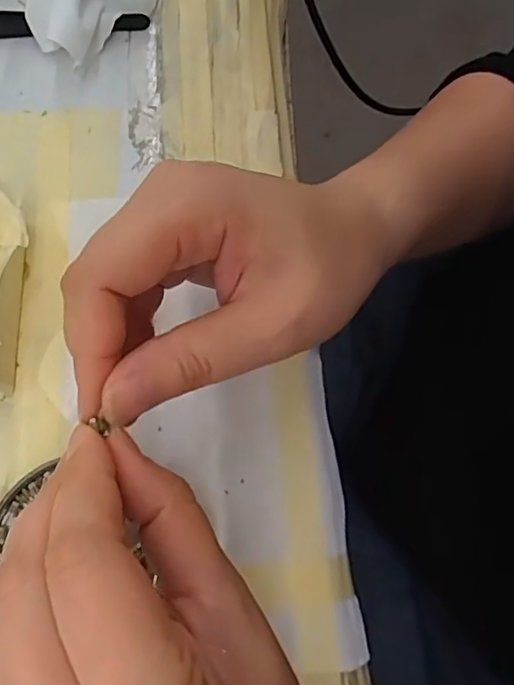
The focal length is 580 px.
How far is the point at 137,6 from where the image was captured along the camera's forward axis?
0.270 metres

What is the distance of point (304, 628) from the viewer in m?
0.233

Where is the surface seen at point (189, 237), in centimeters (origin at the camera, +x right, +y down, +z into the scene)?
(-2.0, -3.1, 16.2)

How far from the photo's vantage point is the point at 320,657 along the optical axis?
231 millimetres

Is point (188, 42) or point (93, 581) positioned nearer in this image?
point (93, 581)

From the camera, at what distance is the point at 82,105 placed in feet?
0.872

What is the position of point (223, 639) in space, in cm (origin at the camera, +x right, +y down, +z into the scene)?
(-1.0, 7.1, 15.1)

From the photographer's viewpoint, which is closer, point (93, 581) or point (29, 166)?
point (93, 581)

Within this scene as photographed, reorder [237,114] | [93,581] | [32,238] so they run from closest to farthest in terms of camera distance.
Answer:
[93,581], [32,238], [237,114]

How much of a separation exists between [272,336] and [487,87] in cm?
21.8

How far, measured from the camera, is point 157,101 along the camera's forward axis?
0.270 metres

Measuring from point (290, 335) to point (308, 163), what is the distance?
1.083 metres

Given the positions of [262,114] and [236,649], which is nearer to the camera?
[236,649]

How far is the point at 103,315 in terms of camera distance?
15.7 cm

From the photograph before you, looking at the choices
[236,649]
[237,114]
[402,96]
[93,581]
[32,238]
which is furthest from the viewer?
[402,96]

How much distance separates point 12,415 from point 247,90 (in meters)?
0.189

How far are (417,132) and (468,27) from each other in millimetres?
1310

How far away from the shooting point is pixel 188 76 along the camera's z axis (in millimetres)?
271

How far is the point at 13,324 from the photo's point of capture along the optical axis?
238 mm

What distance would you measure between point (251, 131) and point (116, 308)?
15.1 cm

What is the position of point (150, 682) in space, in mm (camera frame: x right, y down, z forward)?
(-22, 64, 118)

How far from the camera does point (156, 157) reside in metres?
0.265

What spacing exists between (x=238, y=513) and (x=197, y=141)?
0.167 metres
